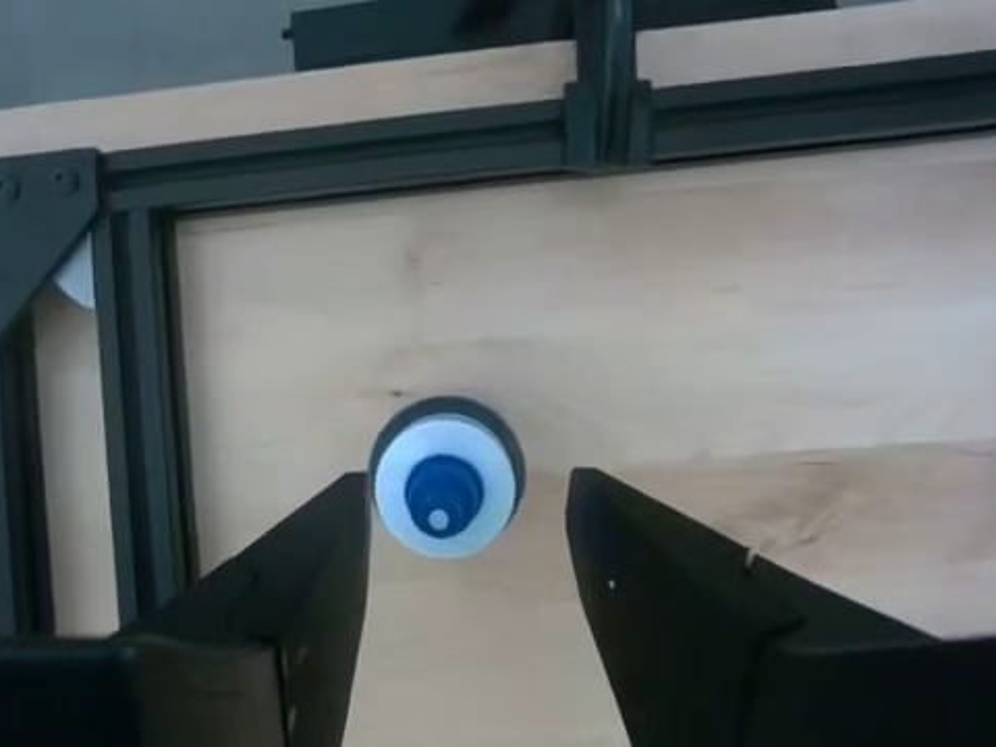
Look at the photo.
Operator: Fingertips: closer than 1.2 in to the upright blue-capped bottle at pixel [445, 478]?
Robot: yes
